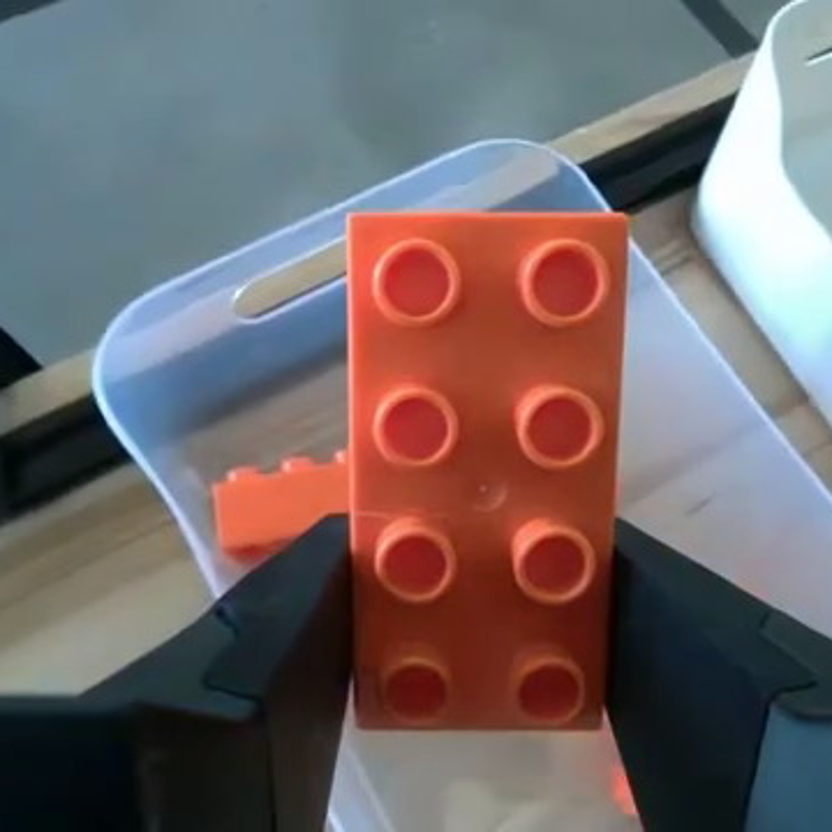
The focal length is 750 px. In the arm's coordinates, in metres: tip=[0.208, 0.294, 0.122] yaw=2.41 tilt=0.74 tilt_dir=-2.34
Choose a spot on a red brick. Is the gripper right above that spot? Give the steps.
Red brick: pixel (486, 463)
Spot straight below the gripper: (476, 554)
Error right in the picture ≈ -0.002 m
Error up in the picture ≈ 0.005 m
Picture right, in the arm's axes = (cos(yaw), sin(yaw)) = (cos(2.41), sin(2.41)) = (-0.744, 0.668)
Picture up, in the arm's axes = (-sin(yaw), cos(yaw)) = (-0.668, -0.744)
Move = error right × picture right + error up × picture up = -0.002 × (-0.744, 0.668) + 0.005 × (-0.668, -0.744) = (-0.002, -0.005) m
Goal = tip + move = (0.208, 0.294) + (-0.002, -0.005) = (0.206, 0.289) m
Distance to move = √((-0.002)² + (-0.005)²) = 0.005 m
Lined up (within 0.02 m)? 0.005 < 0.02, so yes
